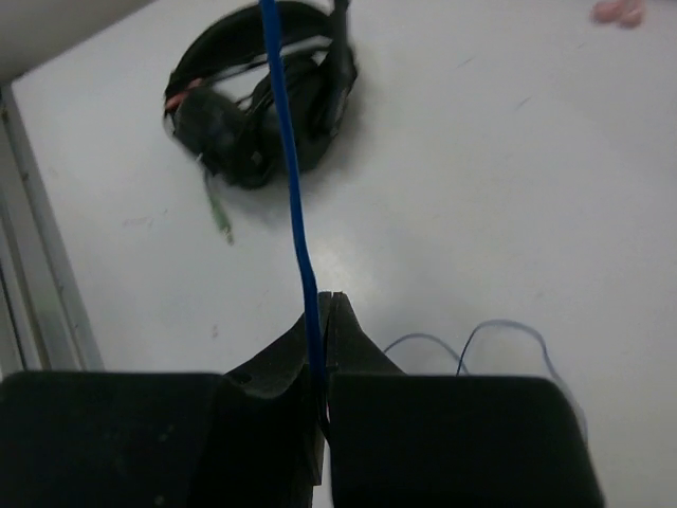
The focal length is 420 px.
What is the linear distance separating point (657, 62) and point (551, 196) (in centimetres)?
15.0

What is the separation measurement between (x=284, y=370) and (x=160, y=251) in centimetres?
28.6

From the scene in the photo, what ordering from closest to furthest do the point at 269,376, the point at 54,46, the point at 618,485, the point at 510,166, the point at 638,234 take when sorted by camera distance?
the point at 269,376
the point at 618,485
the point at 638,234
the point at 510,166
the point at 54,46

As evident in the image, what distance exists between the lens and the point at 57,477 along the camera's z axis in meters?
0.03

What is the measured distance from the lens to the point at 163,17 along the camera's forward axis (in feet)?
1.49

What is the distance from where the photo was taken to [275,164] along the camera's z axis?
296mm

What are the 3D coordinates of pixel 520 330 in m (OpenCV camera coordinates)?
(0.109, 0.050, 0.261)

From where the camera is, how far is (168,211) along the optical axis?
13.57 inches

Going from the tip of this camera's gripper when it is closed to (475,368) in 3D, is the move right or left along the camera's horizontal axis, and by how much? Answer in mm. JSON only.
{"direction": "right", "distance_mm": 85}

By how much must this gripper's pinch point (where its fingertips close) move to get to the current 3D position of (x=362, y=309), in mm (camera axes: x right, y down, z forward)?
(16, 21, 134)

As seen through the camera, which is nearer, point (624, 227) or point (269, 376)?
point (269, 376)

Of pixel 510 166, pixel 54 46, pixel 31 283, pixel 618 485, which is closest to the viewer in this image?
pixel 618 485

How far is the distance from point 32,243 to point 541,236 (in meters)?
0.42

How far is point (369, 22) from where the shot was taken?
39.5 cm

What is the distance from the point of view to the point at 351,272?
29.6 cm

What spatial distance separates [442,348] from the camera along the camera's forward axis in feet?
0.87

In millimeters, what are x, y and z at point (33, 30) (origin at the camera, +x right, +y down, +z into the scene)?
(-358, -252, 469)

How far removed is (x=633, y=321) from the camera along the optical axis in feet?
0.83

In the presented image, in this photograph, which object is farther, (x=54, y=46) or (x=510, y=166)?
(x=54, y=46)

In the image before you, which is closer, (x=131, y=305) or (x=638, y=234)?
(x=638, y=234)

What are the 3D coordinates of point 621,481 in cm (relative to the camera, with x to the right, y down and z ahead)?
(14.8, 12.4, 22.1)

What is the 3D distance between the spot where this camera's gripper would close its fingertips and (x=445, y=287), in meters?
0.15

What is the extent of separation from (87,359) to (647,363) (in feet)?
1.23

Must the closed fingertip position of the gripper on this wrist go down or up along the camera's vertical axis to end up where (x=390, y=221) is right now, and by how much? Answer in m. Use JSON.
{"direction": "up", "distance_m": 0.041}

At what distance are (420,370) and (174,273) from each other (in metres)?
0.20

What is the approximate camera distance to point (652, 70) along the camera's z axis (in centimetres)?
32.2

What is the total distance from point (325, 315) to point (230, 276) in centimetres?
20.9
